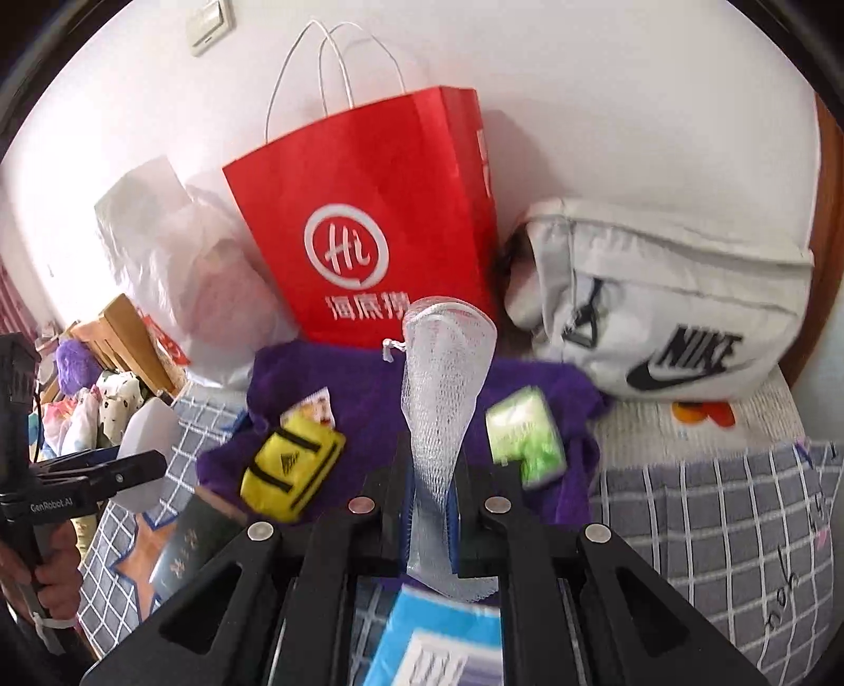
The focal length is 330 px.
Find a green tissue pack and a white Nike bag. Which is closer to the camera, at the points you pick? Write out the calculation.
Green tissue pack: at (525, 438), depth ≈ 23.6 cm
White Nike bag: at (670, 301), depth ≈ 20.4 cm
Comparison: 20.4 < 23.6
Closer: white Nike bag
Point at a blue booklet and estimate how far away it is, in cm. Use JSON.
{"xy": [443, 639], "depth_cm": 12.7}
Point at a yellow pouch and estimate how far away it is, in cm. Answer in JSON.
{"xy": [290, 470], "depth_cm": 26.5}
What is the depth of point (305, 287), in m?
0.32
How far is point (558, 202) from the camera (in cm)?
22.0
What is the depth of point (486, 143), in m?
0.28
